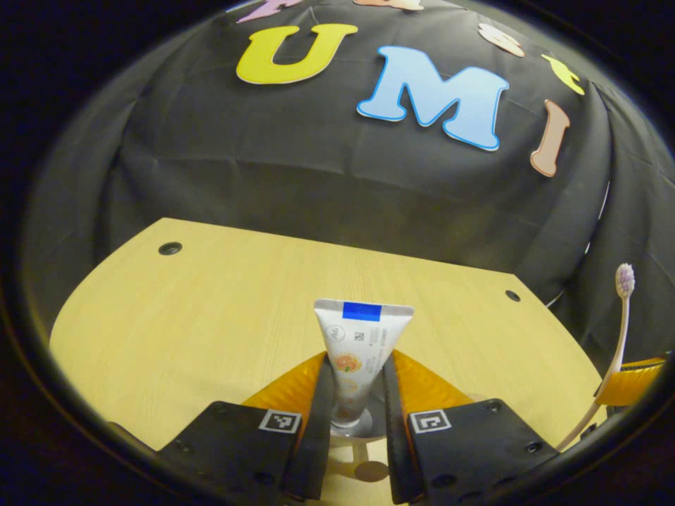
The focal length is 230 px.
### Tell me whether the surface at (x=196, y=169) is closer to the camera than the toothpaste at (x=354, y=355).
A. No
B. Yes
A

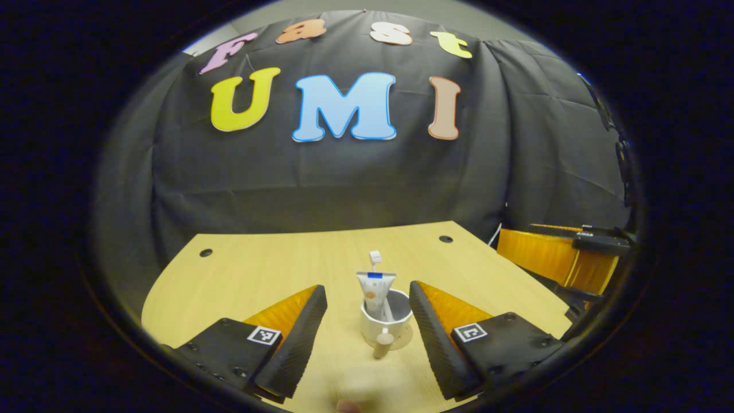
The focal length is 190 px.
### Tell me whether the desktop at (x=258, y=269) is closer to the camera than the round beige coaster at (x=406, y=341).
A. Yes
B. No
B

